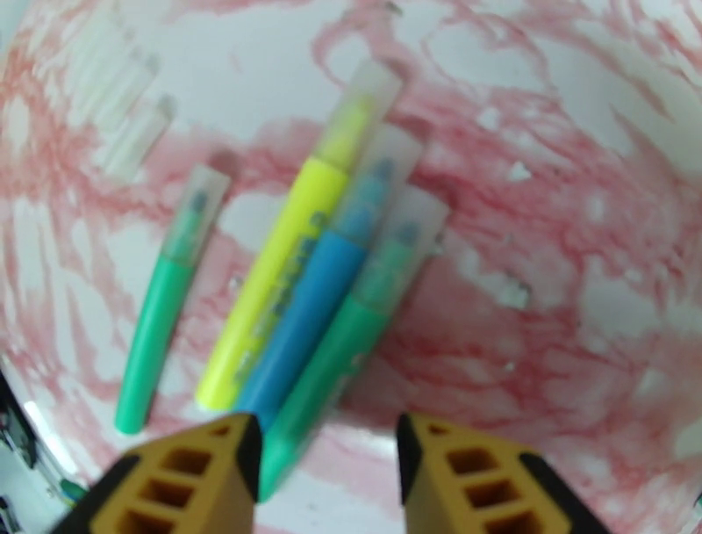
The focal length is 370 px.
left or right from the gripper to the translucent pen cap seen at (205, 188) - Left
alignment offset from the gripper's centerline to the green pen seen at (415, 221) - 2.1 centimeters right; 4.6 centimeters up
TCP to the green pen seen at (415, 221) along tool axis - 3.8 centimeters
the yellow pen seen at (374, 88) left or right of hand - Right
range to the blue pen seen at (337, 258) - 10.4 centimeters
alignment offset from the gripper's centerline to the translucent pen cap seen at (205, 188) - 4.7 centimeters left; 4.9 centimeters up
